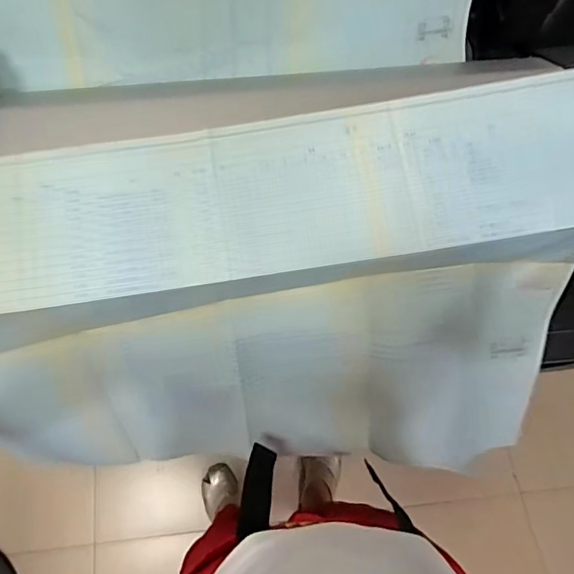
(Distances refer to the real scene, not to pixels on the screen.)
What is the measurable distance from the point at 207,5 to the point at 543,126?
0.512 metres

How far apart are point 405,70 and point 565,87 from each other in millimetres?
398

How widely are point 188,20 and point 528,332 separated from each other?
2.185ft

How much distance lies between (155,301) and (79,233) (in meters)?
0.153

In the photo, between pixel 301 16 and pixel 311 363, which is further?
pixel 301 16

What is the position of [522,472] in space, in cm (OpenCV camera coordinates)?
(64.4, 50.7, 146.3)

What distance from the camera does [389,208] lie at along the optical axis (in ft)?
1.432

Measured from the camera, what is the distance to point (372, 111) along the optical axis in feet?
1.444

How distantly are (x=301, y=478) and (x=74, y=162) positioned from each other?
1225mm

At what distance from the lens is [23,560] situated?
1323mm

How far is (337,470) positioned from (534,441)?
1.804 ft

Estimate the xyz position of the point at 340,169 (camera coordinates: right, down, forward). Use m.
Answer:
(0.047, -0.110, 0.434)

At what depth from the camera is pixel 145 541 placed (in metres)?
1.409

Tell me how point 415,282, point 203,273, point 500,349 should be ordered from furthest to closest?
point 500,349
point 415,282
point 203,273

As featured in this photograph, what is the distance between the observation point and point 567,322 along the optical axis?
78.0cm

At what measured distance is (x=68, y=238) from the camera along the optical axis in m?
0.403

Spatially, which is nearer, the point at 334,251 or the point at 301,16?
the point at 334,251

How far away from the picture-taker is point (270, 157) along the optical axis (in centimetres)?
43.0

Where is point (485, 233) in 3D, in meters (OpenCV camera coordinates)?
(0.176, -0.051, 0.447)

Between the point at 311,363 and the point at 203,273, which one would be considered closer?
the point at 203,273

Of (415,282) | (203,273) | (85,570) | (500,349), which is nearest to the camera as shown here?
(203,273)

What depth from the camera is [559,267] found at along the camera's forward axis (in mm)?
607

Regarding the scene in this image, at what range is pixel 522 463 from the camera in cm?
145.9
